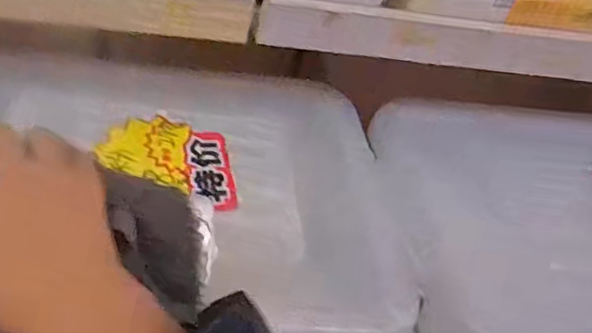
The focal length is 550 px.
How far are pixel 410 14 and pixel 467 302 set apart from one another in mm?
252

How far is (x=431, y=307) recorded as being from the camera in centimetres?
50.4

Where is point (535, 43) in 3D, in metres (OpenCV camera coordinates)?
(0.204, -0.108, 0.530)

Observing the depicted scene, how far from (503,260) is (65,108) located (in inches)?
16.45

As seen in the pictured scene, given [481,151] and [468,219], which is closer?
[468,219]

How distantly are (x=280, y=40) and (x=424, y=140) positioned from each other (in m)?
0.17

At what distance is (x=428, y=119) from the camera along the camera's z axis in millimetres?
580

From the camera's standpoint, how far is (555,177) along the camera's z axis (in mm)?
561

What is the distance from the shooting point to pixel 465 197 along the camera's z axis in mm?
517

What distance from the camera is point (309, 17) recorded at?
0.48 metres

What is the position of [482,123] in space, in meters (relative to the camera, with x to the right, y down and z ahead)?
(0.179, -0.042, 0.589)

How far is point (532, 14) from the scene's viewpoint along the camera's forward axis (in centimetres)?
51.3

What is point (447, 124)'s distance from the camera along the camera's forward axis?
0.58 meters

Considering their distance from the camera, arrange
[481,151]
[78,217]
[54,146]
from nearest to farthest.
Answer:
[78,217] → [54,146] → [481,151]

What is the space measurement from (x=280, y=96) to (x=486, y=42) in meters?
0.19

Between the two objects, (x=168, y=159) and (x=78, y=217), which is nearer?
(x=78, y=217)

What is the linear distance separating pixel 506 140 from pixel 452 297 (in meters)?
0.17

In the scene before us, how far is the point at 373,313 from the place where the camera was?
1.374ft

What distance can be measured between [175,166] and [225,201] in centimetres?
5.6

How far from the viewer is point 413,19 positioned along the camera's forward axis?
0.50 meters

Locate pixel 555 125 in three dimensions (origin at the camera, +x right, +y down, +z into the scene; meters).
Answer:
(0.262, -0.042, 0.630)

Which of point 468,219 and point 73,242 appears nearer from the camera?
point 73,242

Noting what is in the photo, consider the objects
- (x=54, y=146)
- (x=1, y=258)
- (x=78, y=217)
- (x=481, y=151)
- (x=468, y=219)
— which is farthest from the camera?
(x=481, y=151)
